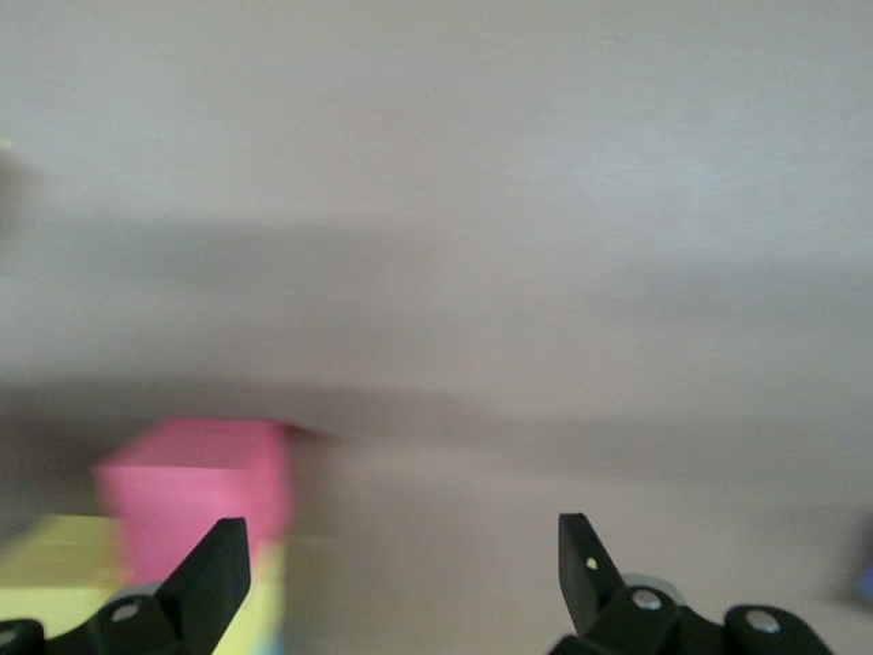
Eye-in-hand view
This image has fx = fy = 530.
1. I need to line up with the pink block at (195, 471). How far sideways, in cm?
Left: 9.4 centimeters
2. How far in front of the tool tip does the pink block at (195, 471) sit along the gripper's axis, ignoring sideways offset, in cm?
6.2 centimeters
